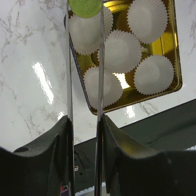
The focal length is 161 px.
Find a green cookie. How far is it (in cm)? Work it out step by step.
Position in the image: (85, 6)
Edges: (71, 9), (100, 9)
Span in pixels = 100 - 71 = 29 px
True span ≈ 3.1 cm
Distance from the camera = focal length · true span / span in pixels = 161 · 3.1 / 29 = 17.2 cm
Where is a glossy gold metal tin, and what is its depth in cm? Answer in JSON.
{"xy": [167, 43], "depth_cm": 27.9}
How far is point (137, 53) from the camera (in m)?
0.273
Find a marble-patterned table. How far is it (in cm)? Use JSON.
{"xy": [3, 81], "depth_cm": 29.4}
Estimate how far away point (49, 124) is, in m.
0.326
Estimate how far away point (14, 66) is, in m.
0.289
